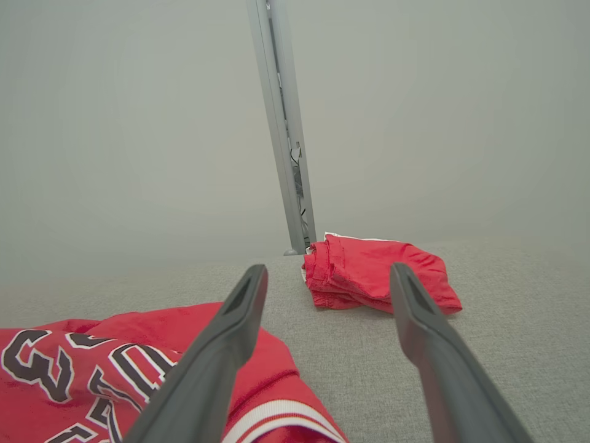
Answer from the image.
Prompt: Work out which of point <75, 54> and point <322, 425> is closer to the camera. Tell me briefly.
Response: Point <322, 425>, I think.

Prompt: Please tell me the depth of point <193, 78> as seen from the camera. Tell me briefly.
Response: 660 millimetres or so.

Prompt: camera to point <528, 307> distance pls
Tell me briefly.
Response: Somewhere near 287 millimetres.

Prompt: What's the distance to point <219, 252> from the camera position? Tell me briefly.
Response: The depth is 810 millimetres.

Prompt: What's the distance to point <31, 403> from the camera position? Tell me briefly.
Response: Point <31, 403> sits about 228 millimetres away.

